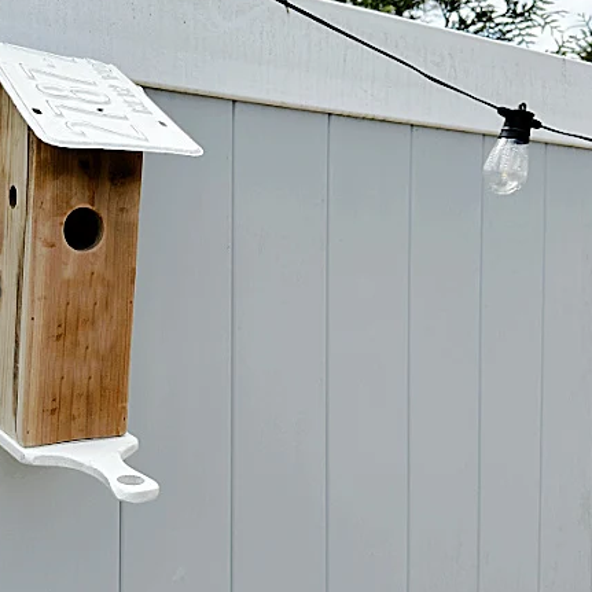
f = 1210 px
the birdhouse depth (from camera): 104.4 cm.
